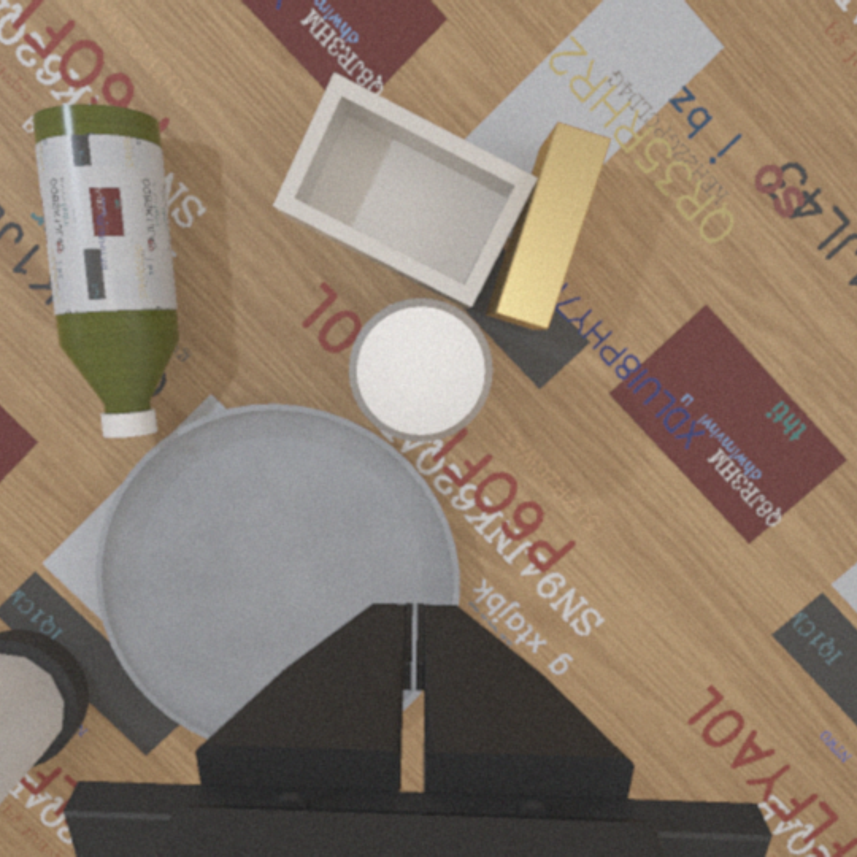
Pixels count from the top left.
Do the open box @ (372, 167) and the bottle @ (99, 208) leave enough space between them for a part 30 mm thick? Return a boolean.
true
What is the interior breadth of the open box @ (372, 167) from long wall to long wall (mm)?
approximately 59 mm
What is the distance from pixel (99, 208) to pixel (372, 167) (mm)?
approximately 154 mm
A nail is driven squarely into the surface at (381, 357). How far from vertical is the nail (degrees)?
approximately 0°
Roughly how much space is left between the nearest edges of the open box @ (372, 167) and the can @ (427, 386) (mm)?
approximately 7 mm
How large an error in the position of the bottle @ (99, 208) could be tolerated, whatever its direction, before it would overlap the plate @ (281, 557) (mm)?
approximately 8 mm
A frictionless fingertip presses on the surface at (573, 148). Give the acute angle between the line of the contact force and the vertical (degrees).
approximately 0°
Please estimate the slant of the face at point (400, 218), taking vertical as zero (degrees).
approximately 90°
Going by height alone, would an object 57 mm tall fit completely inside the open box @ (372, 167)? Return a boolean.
false
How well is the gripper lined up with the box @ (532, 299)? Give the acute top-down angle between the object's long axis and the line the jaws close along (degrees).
approximately 74°
